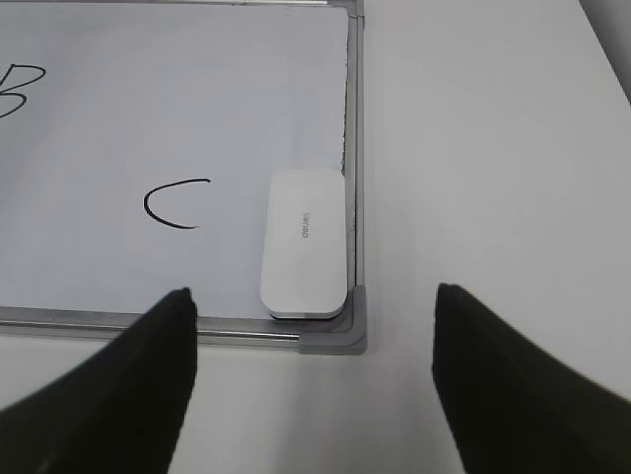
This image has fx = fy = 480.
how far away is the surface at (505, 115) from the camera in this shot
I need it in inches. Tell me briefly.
Depth: 19.3 inches.
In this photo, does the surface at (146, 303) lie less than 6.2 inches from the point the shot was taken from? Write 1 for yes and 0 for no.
0
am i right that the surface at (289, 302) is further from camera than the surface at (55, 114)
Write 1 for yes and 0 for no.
0
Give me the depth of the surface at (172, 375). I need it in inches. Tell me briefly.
About 4.0 inches.
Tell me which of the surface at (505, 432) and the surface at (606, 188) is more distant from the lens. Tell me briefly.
The surface at (606, 188), it's more distant.
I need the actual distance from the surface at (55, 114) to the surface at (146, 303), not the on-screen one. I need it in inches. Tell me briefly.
About 10.0 inches.
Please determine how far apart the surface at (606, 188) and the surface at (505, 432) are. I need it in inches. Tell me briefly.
Best guess: 16.4 inches.
